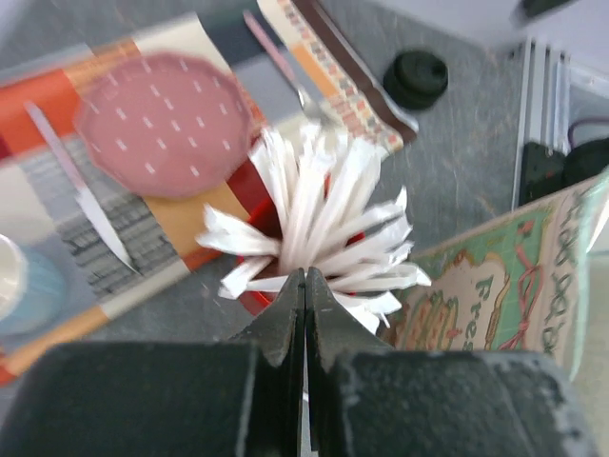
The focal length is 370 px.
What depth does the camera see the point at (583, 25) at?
Somewhere near 60.2 cm.

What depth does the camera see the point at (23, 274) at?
Somewhere near 28.6 cm.

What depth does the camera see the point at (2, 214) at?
Somewhere near 39.2 cm.

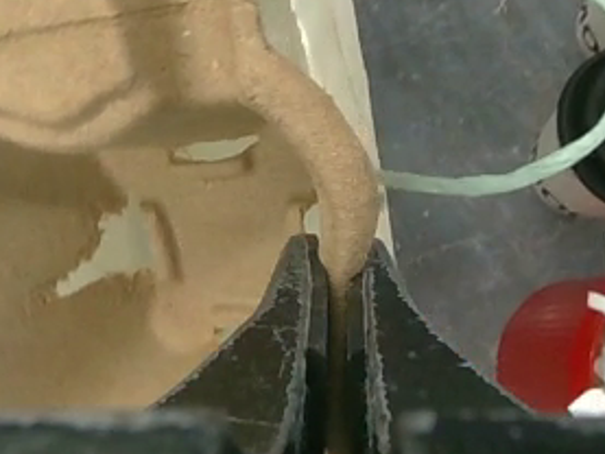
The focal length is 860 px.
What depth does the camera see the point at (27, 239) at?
Somewhere near 17.8 cm.

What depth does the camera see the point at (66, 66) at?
Somewhere near 13.4 cm.

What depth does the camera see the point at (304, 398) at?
Somewhere near 8.7 cm.

